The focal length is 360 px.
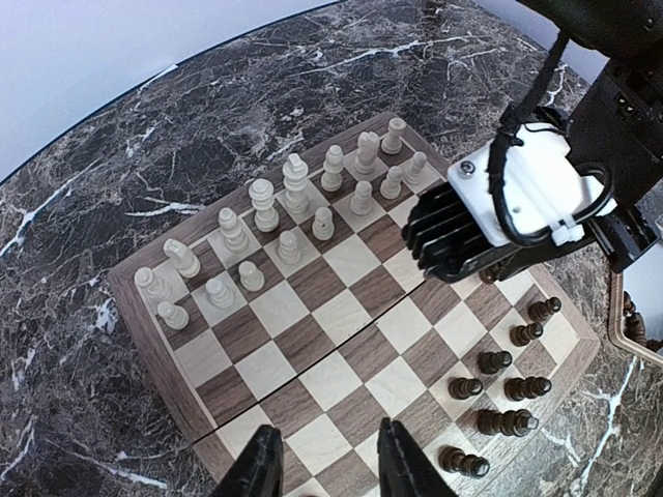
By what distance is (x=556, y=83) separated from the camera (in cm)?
40.5

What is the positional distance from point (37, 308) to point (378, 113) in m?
0.384

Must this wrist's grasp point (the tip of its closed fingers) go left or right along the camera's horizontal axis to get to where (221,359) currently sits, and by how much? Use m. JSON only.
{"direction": "left", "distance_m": 0.068}

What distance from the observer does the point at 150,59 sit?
14.68 inches

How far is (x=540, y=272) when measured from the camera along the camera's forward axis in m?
0.249

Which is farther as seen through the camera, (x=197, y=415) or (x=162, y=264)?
(x=162, y=264)

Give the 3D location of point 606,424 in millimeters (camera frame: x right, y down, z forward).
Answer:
(252, 154, 218)

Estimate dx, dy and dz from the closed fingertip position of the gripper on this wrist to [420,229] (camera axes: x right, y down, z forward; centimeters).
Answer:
(3.5, -6.2, 4.0)

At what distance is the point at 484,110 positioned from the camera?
36.2 cm

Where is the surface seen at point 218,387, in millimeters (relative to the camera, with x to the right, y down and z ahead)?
(-67, 88, 210)

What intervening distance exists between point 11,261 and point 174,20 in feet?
1.101

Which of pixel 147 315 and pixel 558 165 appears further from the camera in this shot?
pixel 147 315

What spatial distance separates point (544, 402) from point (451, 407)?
0.077 metres

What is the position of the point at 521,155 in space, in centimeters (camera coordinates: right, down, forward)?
(8.0, -3.8, 12.4)

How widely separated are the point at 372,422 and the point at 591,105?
0.214m

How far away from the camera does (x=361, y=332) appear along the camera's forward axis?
0.749 ft

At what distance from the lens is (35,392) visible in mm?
216

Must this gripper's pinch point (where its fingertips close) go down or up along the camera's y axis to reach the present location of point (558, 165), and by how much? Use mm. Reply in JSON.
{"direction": "up", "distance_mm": 90}

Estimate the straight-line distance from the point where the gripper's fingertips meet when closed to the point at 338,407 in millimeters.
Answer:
124

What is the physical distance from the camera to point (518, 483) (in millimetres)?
204

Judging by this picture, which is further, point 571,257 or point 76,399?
point 571,257

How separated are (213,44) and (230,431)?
465mm

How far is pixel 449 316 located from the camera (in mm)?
234

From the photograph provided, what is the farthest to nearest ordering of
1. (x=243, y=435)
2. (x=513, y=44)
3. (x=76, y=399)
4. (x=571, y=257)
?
(x=513, y=44) → (x=571, y=257) → (x=76, y=399) → (x=243, y=435)

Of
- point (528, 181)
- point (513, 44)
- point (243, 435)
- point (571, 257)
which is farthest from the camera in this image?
point (513, 44)

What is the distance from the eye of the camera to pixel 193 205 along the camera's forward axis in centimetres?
29.4

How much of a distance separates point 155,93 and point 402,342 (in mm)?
371
